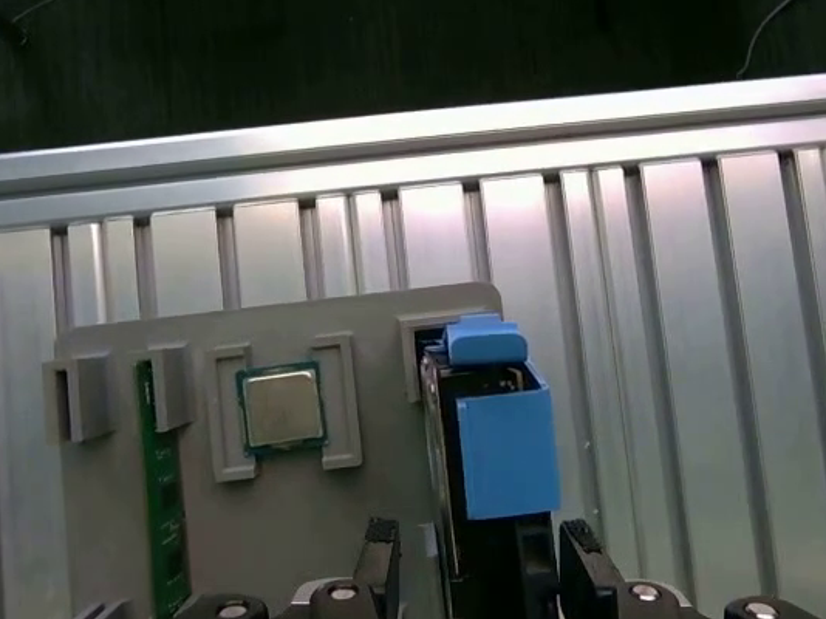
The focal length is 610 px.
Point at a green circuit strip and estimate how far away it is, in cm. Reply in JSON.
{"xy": [163, 466], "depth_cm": 26.0}
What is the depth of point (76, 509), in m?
0.272
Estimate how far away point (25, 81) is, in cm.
107.1
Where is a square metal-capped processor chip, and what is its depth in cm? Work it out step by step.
Pixel: (279, 396)
Opposite edges: (276, 367), (285, 448)
Span in pixels = sqrt((285 - 276)^2 + (448 - 367)^2) = 81 px
Real span ≈ 3.6 cm
Depth = focal length * real span / span in pixels = 610 * 3.6 / 81 = 27.1 cm
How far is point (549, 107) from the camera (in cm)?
30.0
